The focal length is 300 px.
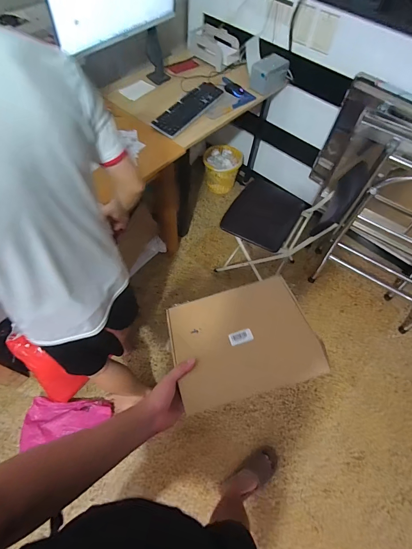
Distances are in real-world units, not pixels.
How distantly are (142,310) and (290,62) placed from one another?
1.436 meters

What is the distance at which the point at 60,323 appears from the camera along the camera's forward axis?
741 millimetres

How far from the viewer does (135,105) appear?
1370mm

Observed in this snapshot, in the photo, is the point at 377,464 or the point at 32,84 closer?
the point at 32,84

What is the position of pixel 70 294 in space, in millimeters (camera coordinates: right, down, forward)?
(-312, 47, 703)

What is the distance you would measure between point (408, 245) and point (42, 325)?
1.697 m

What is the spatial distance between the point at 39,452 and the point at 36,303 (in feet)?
1.084

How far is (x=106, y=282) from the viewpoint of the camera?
800mm

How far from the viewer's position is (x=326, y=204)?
1442mm

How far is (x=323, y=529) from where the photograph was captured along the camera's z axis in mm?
1239

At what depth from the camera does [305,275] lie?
6.130 ft

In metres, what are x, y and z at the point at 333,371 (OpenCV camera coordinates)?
(0.651, 0.493, 1.555)

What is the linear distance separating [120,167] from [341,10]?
3.994 ft

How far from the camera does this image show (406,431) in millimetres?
1435

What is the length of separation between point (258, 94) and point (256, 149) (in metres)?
0.486

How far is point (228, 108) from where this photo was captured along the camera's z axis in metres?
1.393

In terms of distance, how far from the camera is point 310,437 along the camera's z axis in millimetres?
1398

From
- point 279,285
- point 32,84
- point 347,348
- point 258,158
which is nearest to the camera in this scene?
point 32,84

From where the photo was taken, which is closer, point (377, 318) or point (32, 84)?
point (32, 84)

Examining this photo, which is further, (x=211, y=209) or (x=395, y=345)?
(x=211, y=209)

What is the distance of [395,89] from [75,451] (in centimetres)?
163.4

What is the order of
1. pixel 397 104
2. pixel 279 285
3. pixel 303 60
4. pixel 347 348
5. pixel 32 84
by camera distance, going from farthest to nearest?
pixel 347 348 > pixel 303 60 > pixel 397 104 > pixel 279 285 > pixel 32 84

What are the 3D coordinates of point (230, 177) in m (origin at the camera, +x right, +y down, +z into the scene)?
(0.161, -0.642, 2.007)
